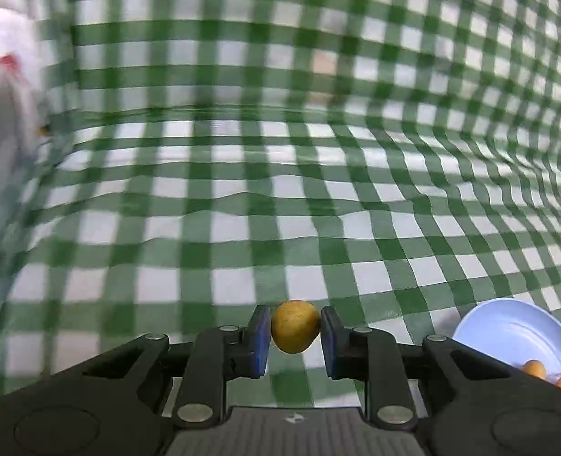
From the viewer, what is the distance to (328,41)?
1.303 feet

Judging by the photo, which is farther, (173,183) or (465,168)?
(465,168)

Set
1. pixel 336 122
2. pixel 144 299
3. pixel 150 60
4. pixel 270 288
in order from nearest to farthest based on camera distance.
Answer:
pixel 144 299 < pixel 270 288 < pixel 150 60 < pixel 336 122

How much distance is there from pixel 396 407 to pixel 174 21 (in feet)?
1.407

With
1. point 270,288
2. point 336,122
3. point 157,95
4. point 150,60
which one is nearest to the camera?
point 270,288

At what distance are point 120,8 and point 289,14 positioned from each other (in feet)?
0.686

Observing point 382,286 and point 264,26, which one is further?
point 264,26

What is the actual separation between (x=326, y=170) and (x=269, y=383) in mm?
254

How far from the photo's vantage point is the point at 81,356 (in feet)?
0.646

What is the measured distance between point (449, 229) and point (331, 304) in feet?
0.592

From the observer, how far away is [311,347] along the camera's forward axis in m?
0.246

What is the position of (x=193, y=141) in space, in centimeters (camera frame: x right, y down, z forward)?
(-10.5, -10.4, 39.2)

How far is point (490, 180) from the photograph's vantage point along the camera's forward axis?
1.443 ft

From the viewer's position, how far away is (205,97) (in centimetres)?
41.1

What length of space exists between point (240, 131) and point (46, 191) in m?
0.245

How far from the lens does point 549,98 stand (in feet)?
1.573

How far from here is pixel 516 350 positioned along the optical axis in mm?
251

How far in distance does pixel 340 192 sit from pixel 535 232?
296 millimetres

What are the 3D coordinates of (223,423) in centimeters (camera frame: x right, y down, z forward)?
(-1.1, 3.8, 5.8)

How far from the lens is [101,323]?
21.8cm

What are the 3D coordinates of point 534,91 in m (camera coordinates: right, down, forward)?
(0.473, -0.261, 0.469)

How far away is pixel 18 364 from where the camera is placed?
176 mm

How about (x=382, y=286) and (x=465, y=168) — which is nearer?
(x=382, y=286)
